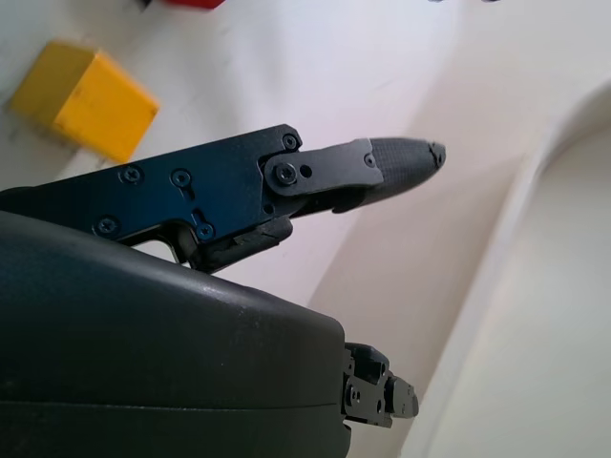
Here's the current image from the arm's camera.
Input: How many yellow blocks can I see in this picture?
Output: Just one.
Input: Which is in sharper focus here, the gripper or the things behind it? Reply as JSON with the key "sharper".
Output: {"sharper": "gripper"}
Input: Depth to the yellow block at <84, 100>, please. (Unit: centimeters)
Output: 19.8
Input: Looking at this photo, what's the depth of pixel <516, 261>, in centimeters?
Output: 75.6
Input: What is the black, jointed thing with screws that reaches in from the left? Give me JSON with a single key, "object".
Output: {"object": "robot gripper"}
